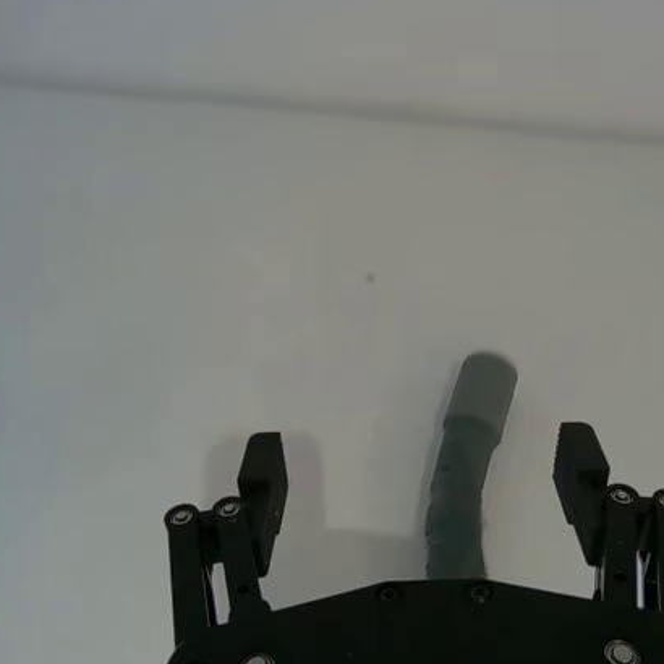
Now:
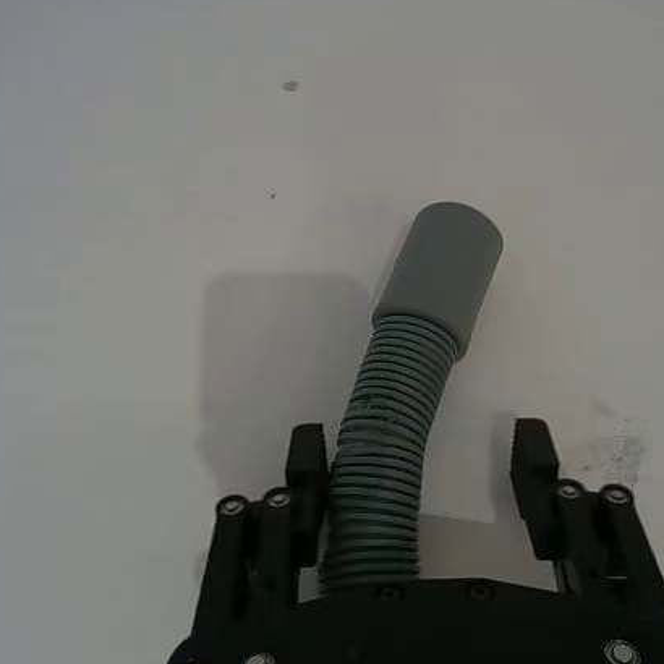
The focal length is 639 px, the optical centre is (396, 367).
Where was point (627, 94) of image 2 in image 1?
[587, 300]
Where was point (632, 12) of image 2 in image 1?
[586, 248]
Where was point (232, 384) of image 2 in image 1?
[371, 482]
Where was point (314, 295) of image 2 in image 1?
[413, 429]
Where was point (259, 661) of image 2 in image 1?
on the gripper
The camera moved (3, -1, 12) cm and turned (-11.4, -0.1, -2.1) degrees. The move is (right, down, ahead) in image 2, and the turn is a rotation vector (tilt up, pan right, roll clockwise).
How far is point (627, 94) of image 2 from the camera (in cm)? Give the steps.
In image 1: (587, 300)
Lens distortion: small
Corrected for the turn = (587, 300) rotated by (11.4, 0.1, 2.1) degrees = (601, 174)
Shift in y = 174 - 94 = 80 px
Pixels from centre = 174 - 367 = -193 px
Depth = (focal length × move down - pixels from centre × move ahead) / shift = (639 × (-1) - (-193) × 12) / 80 = (-639 - (-2316)) / 80 = 1677 / 80 = 21.0 cm
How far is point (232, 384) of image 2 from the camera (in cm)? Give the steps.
In image 1: (371, 482)
Lens distortion: small
Corrected for the turn = (371, 482) rotated by (11.4, 0.1, 2.1) degrees = (371, 353)
Shift in x = 371 - 232 = 139 px
Pixels from centre = 371 - 396 = -25 px
Depth = (focal length × move right - pixels from centre × move ahead) / shift = (639 × 3 - (-25) × 12) / 139 = (1917 - (-300)) / 139 = 2217 / 139 = 15.9 cm
